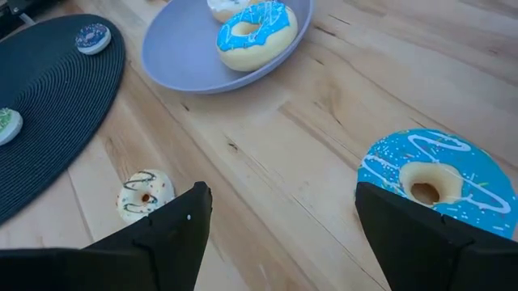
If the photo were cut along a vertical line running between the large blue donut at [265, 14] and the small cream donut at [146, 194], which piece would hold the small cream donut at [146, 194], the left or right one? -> left
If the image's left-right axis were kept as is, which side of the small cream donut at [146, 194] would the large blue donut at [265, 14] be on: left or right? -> right
